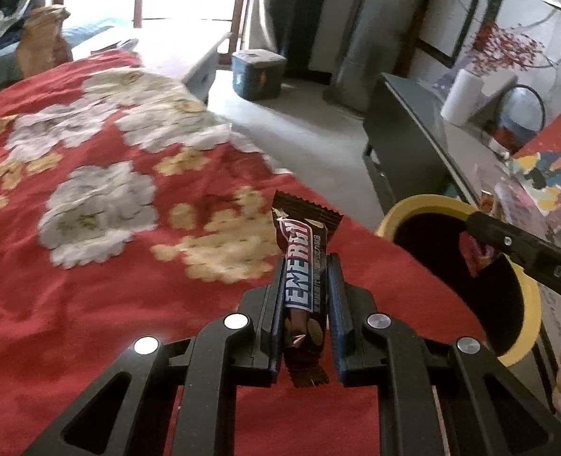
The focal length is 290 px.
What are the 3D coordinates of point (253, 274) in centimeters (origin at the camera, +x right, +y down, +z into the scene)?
(-1.9, 3.2, 19.6)

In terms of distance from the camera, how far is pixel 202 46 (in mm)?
1005

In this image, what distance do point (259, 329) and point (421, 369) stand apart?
44 millimetres

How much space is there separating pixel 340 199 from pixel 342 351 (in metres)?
1.12

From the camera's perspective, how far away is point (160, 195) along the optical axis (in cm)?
22.4

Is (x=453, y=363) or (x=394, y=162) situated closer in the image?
(x=453, y=363)

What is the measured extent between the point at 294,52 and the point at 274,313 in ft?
6.43

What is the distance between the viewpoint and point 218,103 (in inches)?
60.06

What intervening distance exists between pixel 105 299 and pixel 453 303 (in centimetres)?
25.4

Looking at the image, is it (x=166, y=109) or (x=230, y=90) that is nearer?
(x=166, y=109)

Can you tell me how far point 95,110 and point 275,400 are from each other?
0.37m

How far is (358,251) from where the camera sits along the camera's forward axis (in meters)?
0.22

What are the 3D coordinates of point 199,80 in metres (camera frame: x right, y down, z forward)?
(-0.330, -0.569, 1.006)

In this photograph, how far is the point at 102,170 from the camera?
22.7 cm

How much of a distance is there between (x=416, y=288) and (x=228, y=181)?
0.17 metres

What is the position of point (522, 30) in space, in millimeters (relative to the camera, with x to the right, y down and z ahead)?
(920, -730, 616)

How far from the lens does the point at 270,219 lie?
228 mm

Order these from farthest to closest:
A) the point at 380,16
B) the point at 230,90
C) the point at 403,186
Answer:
the point at 230,90 > the point at 380,16 > the point at 403,186

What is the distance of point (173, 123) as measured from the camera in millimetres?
280

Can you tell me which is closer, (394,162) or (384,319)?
(384,319)

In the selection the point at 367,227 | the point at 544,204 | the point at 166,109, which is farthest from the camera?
the point at 367,227

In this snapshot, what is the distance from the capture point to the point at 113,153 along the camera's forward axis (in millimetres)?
242

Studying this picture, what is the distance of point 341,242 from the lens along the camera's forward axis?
227 millimetres
